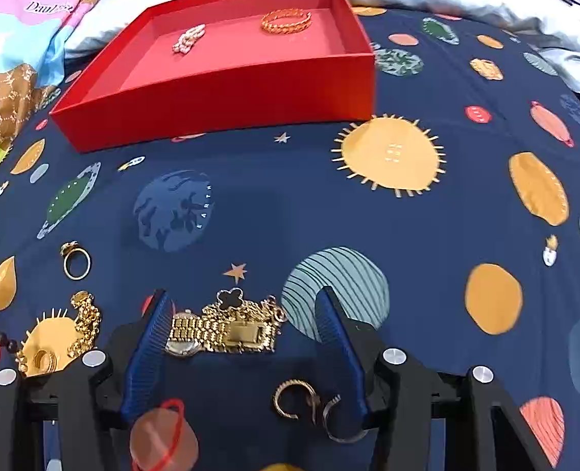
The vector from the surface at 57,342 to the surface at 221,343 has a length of 102 millimeters.
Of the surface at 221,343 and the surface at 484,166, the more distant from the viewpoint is the surface at 484,166.
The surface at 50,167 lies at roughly 222 millimeters from the camera.
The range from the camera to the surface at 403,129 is 191 millimeters.
